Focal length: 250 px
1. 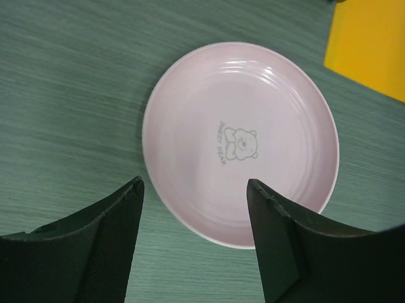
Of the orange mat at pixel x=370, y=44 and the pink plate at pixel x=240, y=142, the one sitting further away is the orange mat.
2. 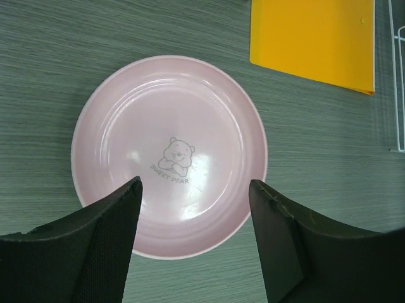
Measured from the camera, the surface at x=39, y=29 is 0.220 m away.
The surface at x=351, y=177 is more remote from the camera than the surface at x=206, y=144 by 0.115 m.
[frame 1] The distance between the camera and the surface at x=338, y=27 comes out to 0.313 m.
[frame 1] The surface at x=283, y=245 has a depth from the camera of 0.088 m.
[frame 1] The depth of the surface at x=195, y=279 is 0.256 m.
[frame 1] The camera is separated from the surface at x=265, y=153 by 0.279 m.
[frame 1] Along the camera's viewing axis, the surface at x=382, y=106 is 0.341 m out.
